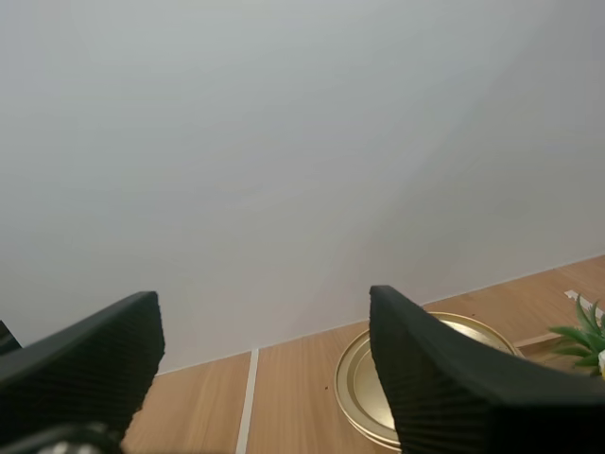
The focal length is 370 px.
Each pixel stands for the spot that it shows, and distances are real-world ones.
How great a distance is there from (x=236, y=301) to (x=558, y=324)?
1.401 ft

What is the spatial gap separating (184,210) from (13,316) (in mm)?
323

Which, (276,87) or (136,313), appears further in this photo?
(276,87)

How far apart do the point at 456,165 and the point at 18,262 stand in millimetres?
626

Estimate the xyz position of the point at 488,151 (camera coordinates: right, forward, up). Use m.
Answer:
(0.237, 0.485, 0.098)

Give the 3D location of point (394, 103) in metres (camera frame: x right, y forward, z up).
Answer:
(0.106, 0.456, 0.152)

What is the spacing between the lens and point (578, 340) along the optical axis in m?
0.35

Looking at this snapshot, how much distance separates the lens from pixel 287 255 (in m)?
0.53

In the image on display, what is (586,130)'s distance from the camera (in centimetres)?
48.0

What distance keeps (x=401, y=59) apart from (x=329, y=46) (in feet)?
0.29

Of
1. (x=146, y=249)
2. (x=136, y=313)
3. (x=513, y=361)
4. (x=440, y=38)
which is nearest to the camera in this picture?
(x=513, y=361)

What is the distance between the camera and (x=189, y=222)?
50.6 centimetres

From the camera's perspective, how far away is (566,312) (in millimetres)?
459

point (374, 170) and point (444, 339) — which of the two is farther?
point (374, 170)

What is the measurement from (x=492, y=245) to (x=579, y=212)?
12.8cm

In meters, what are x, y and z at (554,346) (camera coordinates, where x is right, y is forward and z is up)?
(0.269, 0.400, -0.133)

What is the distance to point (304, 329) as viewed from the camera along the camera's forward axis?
1.882 ft

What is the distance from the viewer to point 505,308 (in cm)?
49.8

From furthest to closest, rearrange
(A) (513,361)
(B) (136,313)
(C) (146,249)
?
(C) (146,249)
(B) (136,313)
(A) (513,361)

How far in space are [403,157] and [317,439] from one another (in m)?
0.35

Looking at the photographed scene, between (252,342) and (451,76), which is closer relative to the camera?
(451,76)

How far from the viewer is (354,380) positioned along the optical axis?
1.206 feet

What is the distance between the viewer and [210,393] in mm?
518
